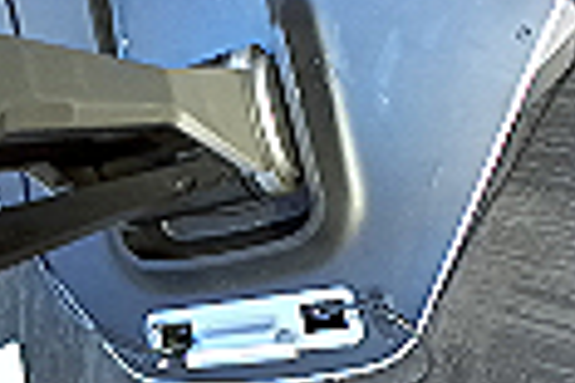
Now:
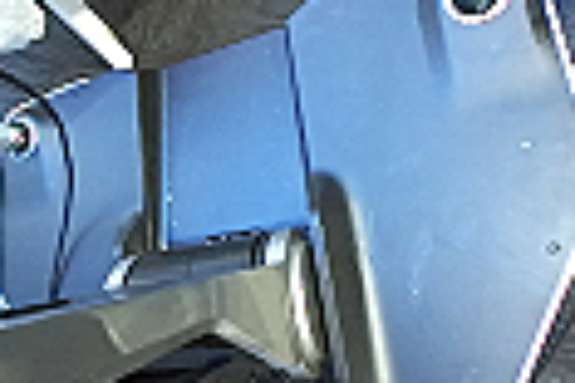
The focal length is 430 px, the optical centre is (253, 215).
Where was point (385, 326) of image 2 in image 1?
[356, 139]
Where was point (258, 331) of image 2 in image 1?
[222, 130]
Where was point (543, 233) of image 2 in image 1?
[513, 18]
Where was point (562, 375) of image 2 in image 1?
[523, 192]
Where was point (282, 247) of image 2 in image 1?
[243, 58]
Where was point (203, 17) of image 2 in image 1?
out of view
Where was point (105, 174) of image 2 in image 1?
[52, 23]
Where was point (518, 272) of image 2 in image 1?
[486, 64]
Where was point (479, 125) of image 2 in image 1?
out of view
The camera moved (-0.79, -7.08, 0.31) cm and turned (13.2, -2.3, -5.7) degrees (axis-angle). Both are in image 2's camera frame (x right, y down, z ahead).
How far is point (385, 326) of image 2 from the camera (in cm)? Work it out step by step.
Same point in image 1: (356, 139)
Lens distortion: small
Corrected for the turn = (356, 139) rotated by (-13.2, 2.3, 5.7) degrees = (375, 250)
Disparity in y = 250 - 326 = -76 px
Pixels from centre = 250 - 215 = 35 px
Depth = (focal length * move down - pixels from centre * move ahead) / disparity = (430 * (-7.08) - 35 * 0.31) / (-76) = (-3044.4 - 10.85) / (-76) = -3055.25 / (-76) = 40.2 cm
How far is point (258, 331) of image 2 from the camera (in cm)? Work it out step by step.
Same point in image 1: (222, 130)
Lens distortion: small
Corrected for the turn = (222, 130) rotated by (-13.2, 2.3, 5.7) degrees = (243, 228)
Disparity in y = 228 - 331 = -103 px
Pixels from centre = 228 - 215 = 13 px
Depth = (focal length * move down - pixels from centre * move ahead) / disparity = (430 * (-7.08) - 13 * 0.31) / (-103) = (-3044.4 - 4.03) / (-103) = -3048.43 / (-103) = 29.6 cm
